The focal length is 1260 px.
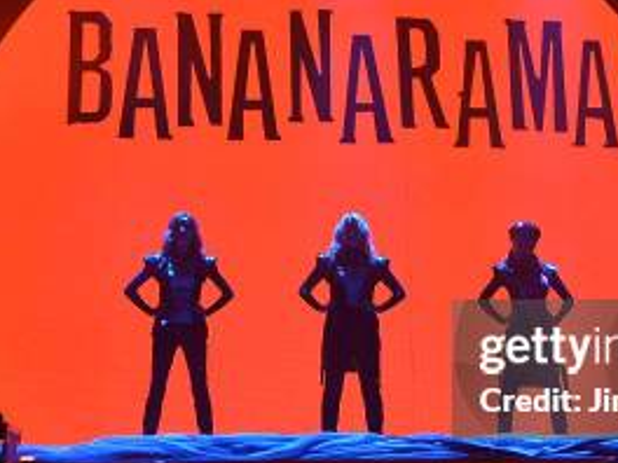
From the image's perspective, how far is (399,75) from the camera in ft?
27.5

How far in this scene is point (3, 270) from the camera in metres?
7.88

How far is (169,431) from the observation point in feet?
25.4

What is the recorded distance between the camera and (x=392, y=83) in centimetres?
838

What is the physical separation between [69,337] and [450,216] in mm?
2583

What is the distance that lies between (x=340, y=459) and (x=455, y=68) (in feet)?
11.8

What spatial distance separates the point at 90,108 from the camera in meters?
8.14

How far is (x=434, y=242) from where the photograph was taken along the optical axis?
8244 mm

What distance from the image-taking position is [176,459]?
577 cm

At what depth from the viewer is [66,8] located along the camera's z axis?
828 cm

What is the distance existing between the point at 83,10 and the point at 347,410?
3134mm

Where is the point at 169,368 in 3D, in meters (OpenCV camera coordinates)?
(-0.83, 0.81, 7.50)

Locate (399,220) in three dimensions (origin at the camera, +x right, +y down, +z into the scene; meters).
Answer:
(0.59, -0.07, 8.26)

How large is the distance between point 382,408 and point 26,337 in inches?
88.3

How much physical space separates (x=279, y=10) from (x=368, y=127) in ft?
3.27

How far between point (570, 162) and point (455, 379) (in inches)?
66.0

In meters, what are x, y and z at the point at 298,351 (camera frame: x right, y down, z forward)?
(-0.07, 0.77, 8.03)

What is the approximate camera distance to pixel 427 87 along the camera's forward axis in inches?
331
